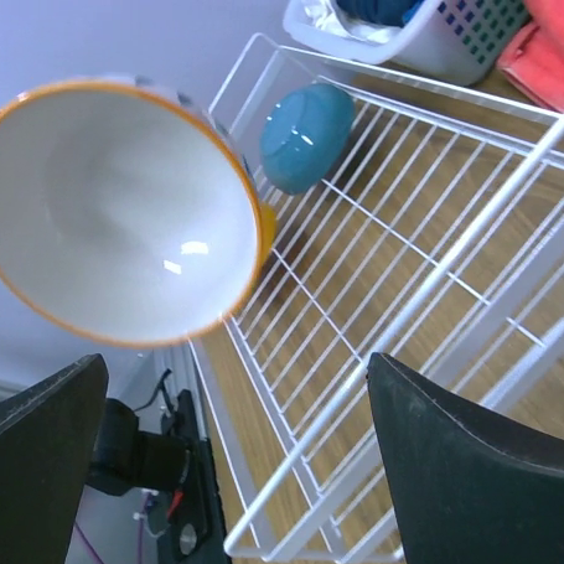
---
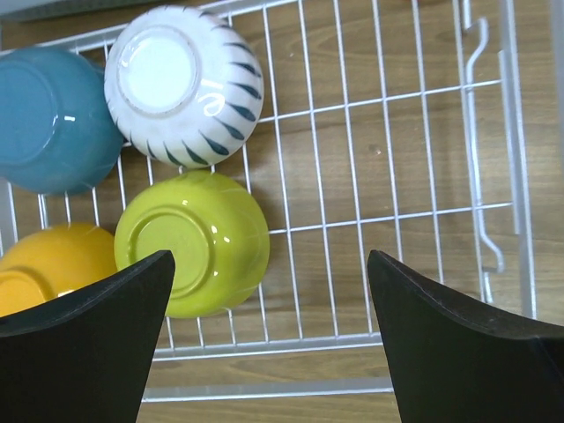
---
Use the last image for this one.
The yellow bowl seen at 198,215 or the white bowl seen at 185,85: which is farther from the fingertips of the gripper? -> the white bowl
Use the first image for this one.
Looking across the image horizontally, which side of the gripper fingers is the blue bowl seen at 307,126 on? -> right
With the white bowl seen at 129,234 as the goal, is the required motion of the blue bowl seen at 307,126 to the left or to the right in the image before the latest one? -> left
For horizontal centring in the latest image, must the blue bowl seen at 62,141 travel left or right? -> right
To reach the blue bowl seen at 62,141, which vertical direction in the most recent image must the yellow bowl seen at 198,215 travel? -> up
